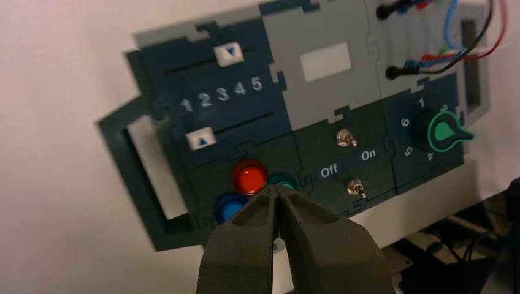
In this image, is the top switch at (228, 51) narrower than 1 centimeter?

no

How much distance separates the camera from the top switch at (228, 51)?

20.6 centimeters

